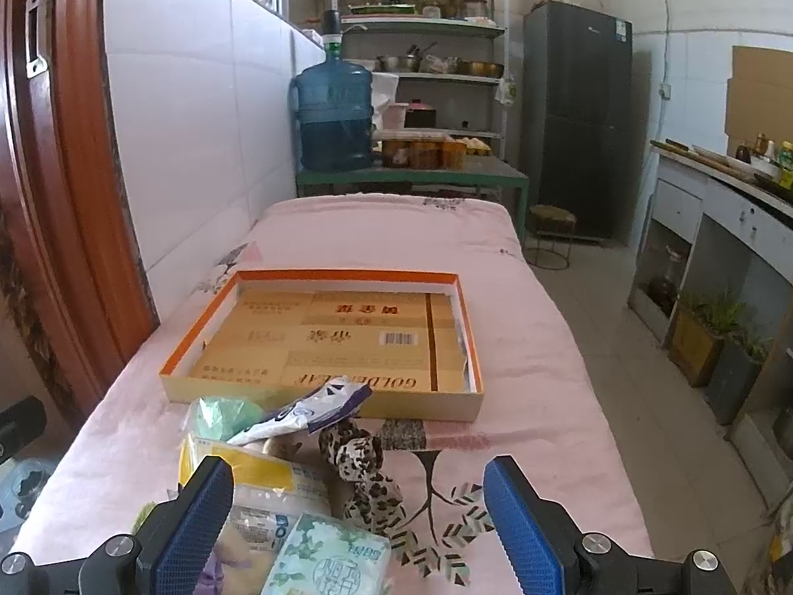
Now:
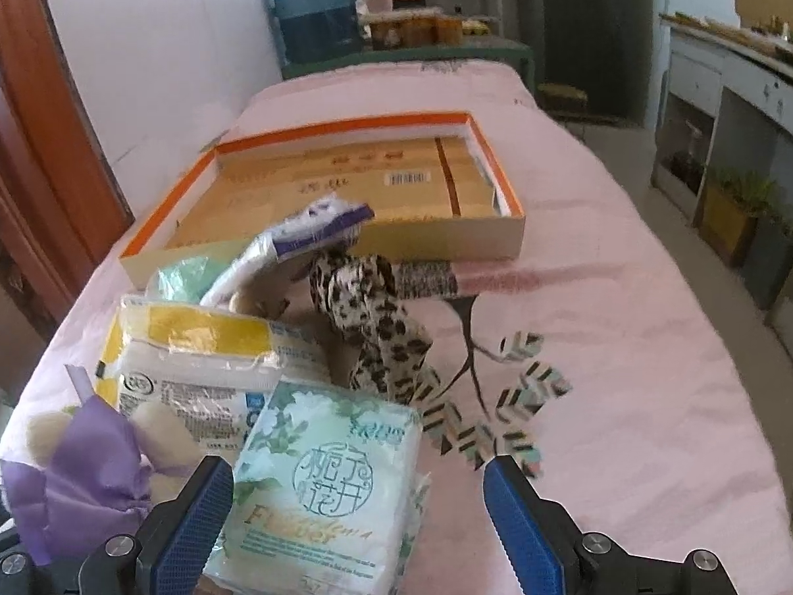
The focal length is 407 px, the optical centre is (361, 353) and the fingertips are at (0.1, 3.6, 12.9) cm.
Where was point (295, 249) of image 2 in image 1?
[320, 426]
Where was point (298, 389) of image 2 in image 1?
[316, 519]
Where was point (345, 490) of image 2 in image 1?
[344, 584]
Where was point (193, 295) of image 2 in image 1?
[230, 429]
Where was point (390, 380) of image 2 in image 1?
[373, 519]
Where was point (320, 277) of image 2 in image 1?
[331, 440]
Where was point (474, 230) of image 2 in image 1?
[445, 402]
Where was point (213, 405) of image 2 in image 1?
[254, 521]
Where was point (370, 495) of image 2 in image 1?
[358, 588]
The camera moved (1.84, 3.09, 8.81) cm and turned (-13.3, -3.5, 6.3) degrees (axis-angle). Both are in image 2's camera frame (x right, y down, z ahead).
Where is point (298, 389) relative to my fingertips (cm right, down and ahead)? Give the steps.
Same point in image 1: (316, 519)
Lens distortion: small
With the camera's turn undone = (316, 519) rotated by (13.3, 3.5, -6.3) degrees = (355, 419)
Disparity in x = 355 - 298 = 57 px
Pixels from centre = 355 - 361 = -6 px
Depth = (focal length × move right - pixels from centre × move ahead) / disparity = (407 × 1.84 - (-6) × 8.81) / 57 = (748.88 - (-52.86)) / 57 = 801.74 / 57 = 14.1 cm
Right of the camera = (x - centre x) × depth / focal length = (298 - 361) × 14.1 / 407 = -2.2 cm
Down from the camera = (y - centre y) × depth / focal length = (389 - 353) × 14.1 / 407 = 1.2 cm
From the fingertips = (right, down, depth) - fingertips = (-2.2, 1.2, 14.1) - (0.1, 3.6, 12.9) = (-2.3, -2.4, 1.2) cm
Is that point where the fingertips would close? no
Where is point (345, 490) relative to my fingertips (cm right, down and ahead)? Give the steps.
Same point in image 1: (344, 584)
Lens distortion: significant, but it mostly cancels in the depth
With the camera's turn undone = (344, 584) rotated by (13.3, 3.5, -6.3) degrees = (388, 471)
Disparity in x = 388 - 345 = 43 px
Pixels from centre = 388 - 361 = 27 px
Depth = (focal length × move right - pixels from centre × move ahead) / disparity = (407 × 1.84 - 27 × 8.81) / 43 = (748.88 - 237.87) / 43 = 511.01 / 43 = 11.9 cm
Right of the camera ≈ -0.5 cm
Down from the camera ≈ 4.2 cm
From the fingertips = (right, down, depth) - fingertips = (-0.5, 4.2, 11.9) - (0.1, 3.6, 12.9) = (-0.6, 0.6, -1.0) cm
Is that point where the fingertips would close? yes
